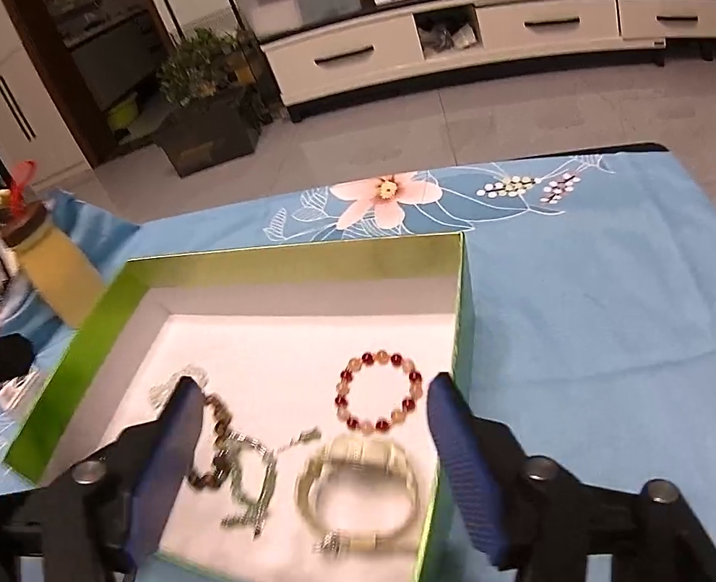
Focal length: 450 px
Now find how far the spot at column 487, row 433 is from the spot at column 599, row 79.
A) 6.1 feet
B) 12.3 feet
A
0.9 feet — is the spot at column 466, row 207 closer than that to the camera?
A) Yes
B) No
B
Report the depth value at the spot at column 487, row 433.
0.3 feet
From the camera's point of view, is the spot at column 317, row 76 or the spot at column 38, row 360 farther away?
A) the spot at column 38, row 360
B) the spot at column 317, row 76
B
Give the depth of the spot at column 599, row 79 relative to the camera.
A) 7.5 feet
B) 4.7 feet
C) 11.8 feet
D) 3.0 feet
B
What's the z-distance of the spot at column 572, row 98 from the camera?
A) 4.5 feet
B) 7.8 feet
A
From where this photo was taken, how far away is the spot at column 264, row 39?
A) 7.2 feet
B) 5.0 feet
B
